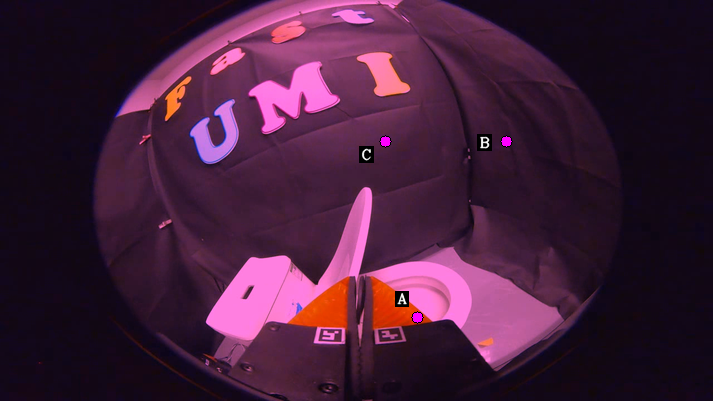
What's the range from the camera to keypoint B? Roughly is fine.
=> 496 mm
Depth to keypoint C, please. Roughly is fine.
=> 644 mm
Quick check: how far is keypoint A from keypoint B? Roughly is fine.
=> 766 mm
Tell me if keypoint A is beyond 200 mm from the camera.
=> No
